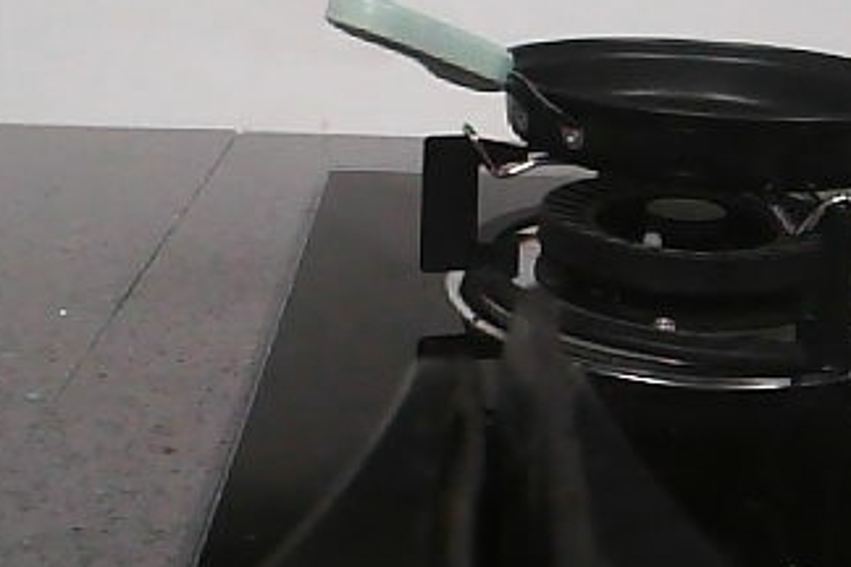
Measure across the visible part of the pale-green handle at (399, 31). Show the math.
Physical size ≈ 6.2 cm
Edges: (329, 2), (509, 77)
Apparent size = √((509 - 329)² + (77 - 2)²) = 195 px
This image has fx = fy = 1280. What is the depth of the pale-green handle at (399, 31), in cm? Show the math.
Distance from the camera = focal length × physical size / apparent size = 1280 × 6.2 / 195 = 40.7 cm
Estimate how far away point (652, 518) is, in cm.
9.0
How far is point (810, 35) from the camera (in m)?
0.75
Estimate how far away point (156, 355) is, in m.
0.43
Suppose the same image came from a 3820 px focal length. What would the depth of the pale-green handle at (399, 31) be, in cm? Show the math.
Distance from the camera = focal length × physical size / apparent size = 3820 × 6.2 / 195 = 121.5 cm
